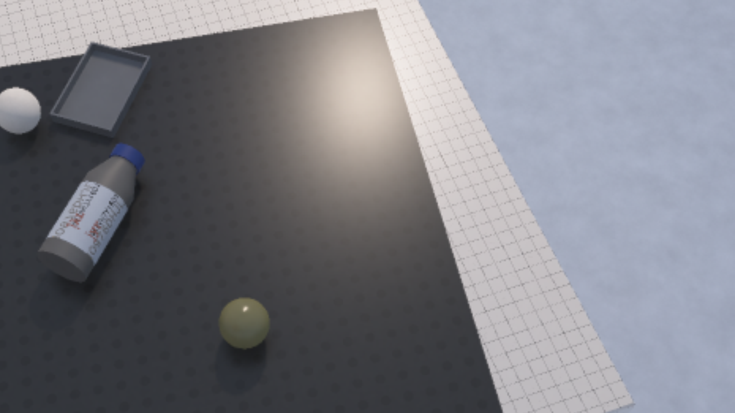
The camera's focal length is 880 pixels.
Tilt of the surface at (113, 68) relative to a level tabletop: 0°
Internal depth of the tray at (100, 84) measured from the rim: 1 cm
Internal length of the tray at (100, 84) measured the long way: 9 cm
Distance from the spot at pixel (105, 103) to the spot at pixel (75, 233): 18 cm
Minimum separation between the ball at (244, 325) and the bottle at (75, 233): 12 cm
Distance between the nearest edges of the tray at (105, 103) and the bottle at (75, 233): 3 cm
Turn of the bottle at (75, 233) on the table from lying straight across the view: 69°
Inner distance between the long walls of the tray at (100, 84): 6 cm
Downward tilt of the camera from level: 58°
